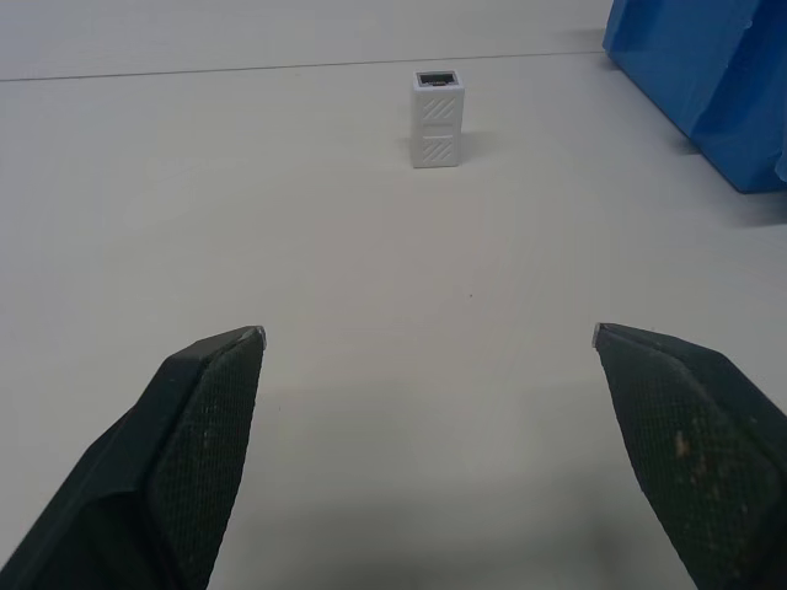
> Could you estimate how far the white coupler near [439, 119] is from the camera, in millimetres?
196mm
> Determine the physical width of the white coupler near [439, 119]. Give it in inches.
0.8in
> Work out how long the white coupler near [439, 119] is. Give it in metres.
0.039m
